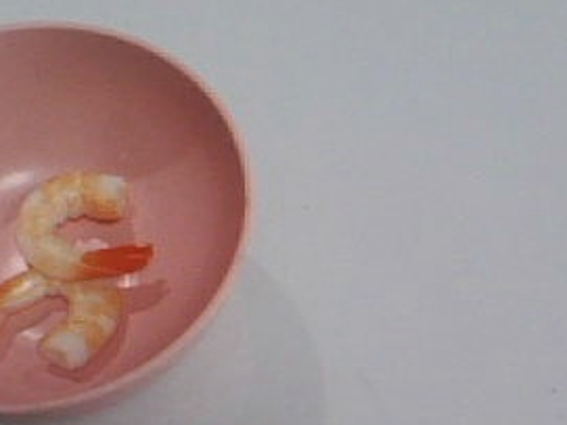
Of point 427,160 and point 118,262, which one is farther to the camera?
point 427,160

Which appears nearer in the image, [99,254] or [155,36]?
[99,254]

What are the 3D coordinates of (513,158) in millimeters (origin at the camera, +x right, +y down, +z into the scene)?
(86, -20, 391)

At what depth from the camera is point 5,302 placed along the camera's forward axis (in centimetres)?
33.9

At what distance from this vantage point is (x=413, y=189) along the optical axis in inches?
15.05

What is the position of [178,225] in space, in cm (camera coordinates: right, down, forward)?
(-3.5, 0.4, 34.5)

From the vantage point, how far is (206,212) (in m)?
0.337

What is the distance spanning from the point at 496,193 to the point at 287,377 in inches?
4.20

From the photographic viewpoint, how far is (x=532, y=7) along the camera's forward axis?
0.430 metres

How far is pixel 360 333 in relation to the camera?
353 millimetres

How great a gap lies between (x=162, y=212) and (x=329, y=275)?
0.063 m

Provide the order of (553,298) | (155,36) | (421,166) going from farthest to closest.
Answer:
(155,36)
(421,166)
(553,298)

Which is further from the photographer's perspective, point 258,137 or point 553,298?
point 258,137

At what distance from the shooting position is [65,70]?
0.346m

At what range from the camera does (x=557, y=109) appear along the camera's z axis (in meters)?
0.404

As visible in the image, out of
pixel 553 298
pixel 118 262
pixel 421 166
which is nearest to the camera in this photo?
pixel 118 262

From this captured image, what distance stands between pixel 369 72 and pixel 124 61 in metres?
0.110

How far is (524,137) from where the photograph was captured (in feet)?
1.301

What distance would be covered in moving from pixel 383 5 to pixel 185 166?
130mm

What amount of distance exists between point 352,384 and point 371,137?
0.327 feet

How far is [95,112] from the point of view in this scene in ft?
1.161

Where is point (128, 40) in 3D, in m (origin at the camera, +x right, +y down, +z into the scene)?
(-0.051, -0.056, 0.338)

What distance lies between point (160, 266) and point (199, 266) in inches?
0.71
